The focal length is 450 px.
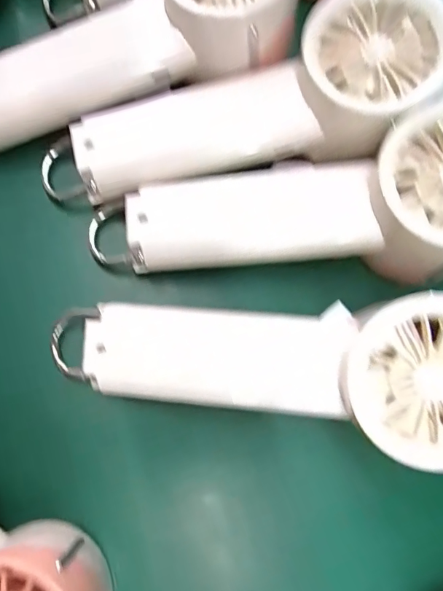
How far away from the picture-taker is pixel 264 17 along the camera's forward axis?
7.98 inches

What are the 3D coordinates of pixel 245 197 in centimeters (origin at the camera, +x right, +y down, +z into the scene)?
(1.1, -4.6, 21.7)

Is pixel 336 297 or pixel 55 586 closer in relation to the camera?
pixel 55 586

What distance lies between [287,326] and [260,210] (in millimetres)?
57

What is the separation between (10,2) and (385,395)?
11.03 inches

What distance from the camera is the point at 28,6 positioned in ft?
0.855

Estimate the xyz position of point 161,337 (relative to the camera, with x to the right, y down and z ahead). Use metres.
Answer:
(-0.027, 0.019, 0.198)

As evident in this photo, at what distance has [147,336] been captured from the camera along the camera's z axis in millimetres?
198

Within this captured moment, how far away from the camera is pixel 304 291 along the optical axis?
0.234m

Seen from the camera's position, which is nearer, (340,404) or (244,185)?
(340,404)

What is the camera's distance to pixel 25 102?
0.713 feet

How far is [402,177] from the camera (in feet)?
0.633

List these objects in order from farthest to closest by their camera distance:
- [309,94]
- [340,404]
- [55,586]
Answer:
1. [309,94]
2. [340,404]
3. [55,586]

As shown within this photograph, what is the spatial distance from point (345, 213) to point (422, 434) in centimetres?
9.9

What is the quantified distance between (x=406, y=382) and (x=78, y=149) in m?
0.176

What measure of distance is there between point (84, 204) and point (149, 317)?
0.078 meters

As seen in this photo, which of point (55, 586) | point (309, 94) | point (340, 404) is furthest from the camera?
point (309, 94)

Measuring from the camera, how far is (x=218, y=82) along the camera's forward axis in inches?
8.79

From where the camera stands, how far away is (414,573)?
0.218 meters

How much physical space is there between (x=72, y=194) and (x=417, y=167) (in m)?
0.160

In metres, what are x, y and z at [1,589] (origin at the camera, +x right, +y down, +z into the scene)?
(-0.079, 0.106, 0.149)

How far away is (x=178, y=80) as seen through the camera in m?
0.229

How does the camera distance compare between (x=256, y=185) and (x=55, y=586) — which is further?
(x=256, y=185)
